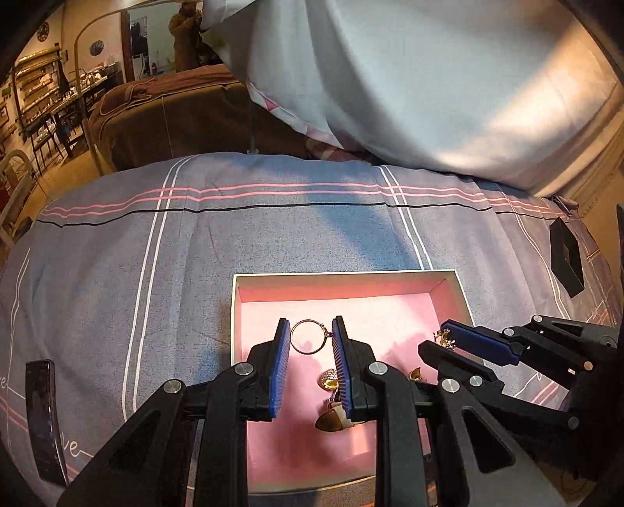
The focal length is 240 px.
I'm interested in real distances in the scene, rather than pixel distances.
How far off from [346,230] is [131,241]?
0.252m

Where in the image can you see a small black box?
(566, 259)

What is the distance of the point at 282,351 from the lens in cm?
9.4

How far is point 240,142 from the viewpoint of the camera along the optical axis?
893 millimetres

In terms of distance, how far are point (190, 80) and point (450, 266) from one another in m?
1.121

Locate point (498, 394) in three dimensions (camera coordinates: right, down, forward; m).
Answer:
(0.086, 0.061, 0.072)

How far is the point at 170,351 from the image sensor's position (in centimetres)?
17.3

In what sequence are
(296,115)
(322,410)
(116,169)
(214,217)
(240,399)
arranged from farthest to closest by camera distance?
(116,169), (296,115), (214,217), (322,410), (240,399)

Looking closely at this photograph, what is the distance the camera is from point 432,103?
27.6 centimetres

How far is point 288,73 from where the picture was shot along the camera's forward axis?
28.9cm

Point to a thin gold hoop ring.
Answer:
(309,343)

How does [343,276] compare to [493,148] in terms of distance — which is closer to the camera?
[343,276]

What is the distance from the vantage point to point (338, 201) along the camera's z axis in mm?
287

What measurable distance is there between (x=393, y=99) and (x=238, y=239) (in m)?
0.302

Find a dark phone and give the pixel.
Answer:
(43,420)

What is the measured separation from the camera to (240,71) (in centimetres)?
33.4

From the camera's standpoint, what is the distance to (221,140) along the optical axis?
0.852 m

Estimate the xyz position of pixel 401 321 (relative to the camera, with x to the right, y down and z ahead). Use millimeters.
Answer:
(87, 58, 218)

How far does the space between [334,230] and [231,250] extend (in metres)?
0.114

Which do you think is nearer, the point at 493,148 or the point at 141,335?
the point at 141,335

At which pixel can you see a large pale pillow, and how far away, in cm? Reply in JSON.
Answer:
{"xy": [409, 78], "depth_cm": 25.4}
